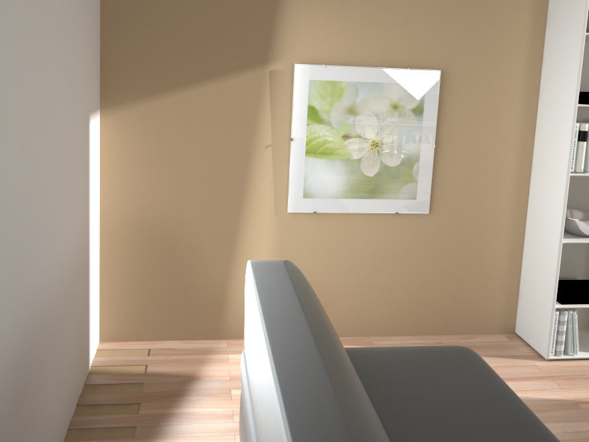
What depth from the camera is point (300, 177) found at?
3.22m

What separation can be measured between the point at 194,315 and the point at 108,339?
484 millimetres

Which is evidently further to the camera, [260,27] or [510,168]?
[510,168]

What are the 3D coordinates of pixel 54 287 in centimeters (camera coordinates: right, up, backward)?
(-89, -25, -221)

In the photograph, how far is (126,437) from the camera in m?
2.57

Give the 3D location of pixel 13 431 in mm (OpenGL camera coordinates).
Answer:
(-830, -614, -1813)

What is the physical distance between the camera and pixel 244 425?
2228mm

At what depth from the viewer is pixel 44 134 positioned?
1.94 metres

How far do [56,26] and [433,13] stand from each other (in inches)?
78.8

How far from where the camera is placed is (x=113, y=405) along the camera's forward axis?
2.78 meters

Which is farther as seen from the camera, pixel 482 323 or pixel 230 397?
pixel 482 323

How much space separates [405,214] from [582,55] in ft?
4.09

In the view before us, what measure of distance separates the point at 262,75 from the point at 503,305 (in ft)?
6.53

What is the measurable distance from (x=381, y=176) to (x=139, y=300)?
1.50 metres

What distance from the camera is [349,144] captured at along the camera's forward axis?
3.20 metres

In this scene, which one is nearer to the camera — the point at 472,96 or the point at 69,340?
the point at 69,340

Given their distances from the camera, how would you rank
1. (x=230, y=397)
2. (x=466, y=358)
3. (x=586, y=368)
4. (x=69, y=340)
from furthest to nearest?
(x=586, y=368)
(x=230, y=397)
(x=69, y=340)
(x=466, y=358)

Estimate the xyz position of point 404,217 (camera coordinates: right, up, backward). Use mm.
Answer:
(626, 26, -3400)

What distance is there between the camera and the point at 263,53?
303cm

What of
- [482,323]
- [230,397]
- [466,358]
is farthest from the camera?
[482,323]

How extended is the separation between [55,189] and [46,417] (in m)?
0.82

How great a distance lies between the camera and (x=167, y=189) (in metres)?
3.15

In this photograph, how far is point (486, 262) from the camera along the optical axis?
356 centimetres
